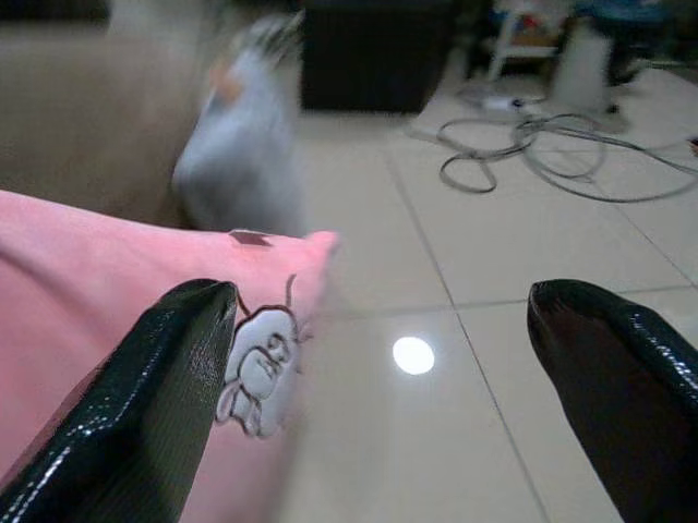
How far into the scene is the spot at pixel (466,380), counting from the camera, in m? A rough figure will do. 0.73 m from the camera.
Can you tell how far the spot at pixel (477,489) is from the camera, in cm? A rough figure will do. Maybe 61 cm.
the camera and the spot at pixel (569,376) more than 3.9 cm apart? yes
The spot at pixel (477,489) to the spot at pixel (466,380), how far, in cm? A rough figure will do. About 17 cm, straight-line.
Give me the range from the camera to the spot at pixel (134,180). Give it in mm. It's about 476 mm away.
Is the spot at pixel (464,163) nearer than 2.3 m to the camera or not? yes
